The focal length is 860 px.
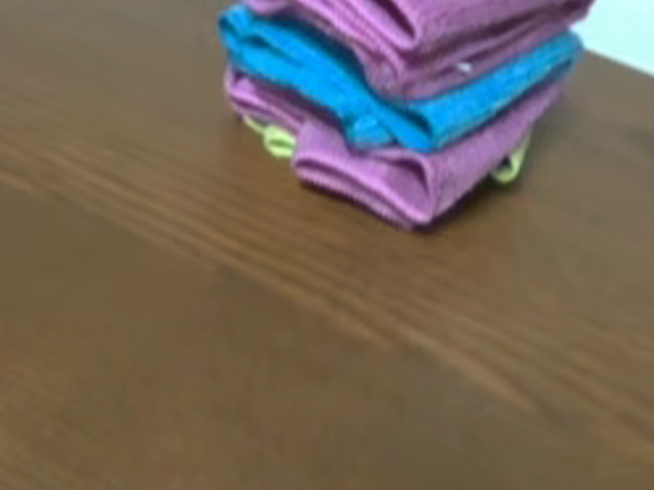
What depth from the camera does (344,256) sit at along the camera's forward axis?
14.78 inches

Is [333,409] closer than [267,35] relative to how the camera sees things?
Yes

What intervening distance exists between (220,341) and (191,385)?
0.080 feet

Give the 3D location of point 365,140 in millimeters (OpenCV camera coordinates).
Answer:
(17, -44, 368)

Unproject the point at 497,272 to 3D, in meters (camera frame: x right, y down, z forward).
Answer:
(0.078, 0.013, 0.383)

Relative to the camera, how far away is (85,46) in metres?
0.48

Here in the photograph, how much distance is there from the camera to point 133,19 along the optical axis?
1.683 ft

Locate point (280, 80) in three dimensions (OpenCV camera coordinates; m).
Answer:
(-0.018, -0.070, 0.375)

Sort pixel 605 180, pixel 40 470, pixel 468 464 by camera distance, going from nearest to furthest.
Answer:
pixel 40 470 → pixel 468 464 → pixel 605 180

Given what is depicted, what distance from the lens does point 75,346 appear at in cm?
31.6

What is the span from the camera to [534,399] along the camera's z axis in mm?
325

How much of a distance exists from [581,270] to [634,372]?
0.216ft

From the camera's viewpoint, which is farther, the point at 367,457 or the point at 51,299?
the point at 51,299

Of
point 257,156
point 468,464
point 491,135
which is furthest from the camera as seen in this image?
point 257,156

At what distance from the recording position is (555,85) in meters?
0.43

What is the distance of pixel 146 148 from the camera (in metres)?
0.42

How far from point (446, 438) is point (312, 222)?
0.423 ft

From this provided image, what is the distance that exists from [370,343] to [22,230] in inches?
5.71

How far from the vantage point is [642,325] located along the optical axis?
368 mm

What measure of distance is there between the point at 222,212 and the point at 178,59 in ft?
0.44

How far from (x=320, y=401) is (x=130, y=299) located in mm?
85

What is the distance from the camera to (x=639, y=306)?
0.38 m

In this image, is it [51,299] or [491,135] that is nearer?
[51,299]
